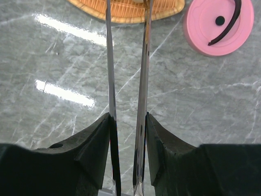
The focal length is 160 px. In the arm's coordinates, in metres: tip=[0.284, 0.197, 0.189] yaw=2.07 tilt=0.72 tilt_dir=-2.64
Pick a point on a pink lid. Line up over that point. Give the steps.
Pink lid: at (218, 26)
Spot straight below the gripper: (131, 92)
Error right in the picture: about 0.158 m
Error up in the picture: about 0.122 m
Picture right, in the arm's axes = (cos(yaw), sin(yaw)) = (cos(2.07), sin(2.07)) = (-0.479, 0.878)
Picture up, in the arm's axes = (-sin(yaw), cos(yaw)) = (-0.878, -0.479)
Move = error right * picture right + error up * picture up = 0.158 * (-0.479, 0.878) + 0.122 * (-0.878, -0.479) = (-0.183, 0.080) m
Goal = tip + move = (0.284, 0.197) + (-0.183, 0.080) = (0.101, 0.277) m
Distance to move = sqrt((-0.183)^2 + 0.080^2) = 0.200 m
Lined up already (within 0.02 m)? 0.200 >= 0.02, so no
